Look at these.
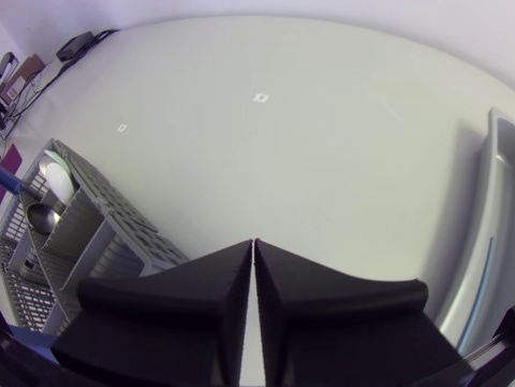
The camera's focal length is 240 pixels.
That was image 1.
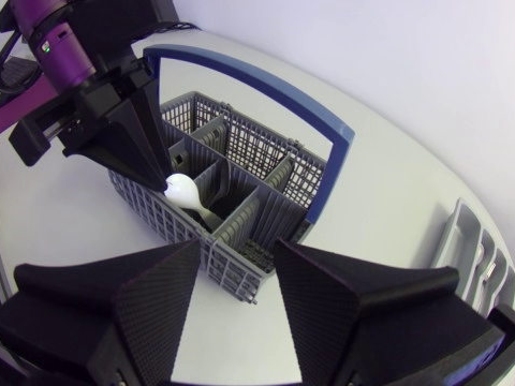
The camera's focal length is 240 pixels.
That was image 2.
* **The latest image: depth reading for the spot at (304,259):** 0.09 m
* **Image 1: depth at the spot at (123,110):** 0.37 m
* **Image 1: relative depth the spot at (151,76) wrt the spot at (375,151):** 0.16 m
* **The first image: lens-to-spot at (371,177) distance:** 0.24 m
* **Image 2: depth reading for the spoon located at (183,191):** 0.20 m
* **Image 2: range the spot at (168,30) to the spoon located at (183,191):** 0.95 m
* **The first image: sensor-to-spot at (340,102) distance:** 0.29 m
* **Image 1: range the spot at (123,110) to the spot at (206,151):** 0.22 m
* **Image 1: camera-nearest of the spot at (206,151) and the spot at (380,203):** The spot at (380,203)
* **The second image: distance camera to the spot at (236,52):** 0.71 m
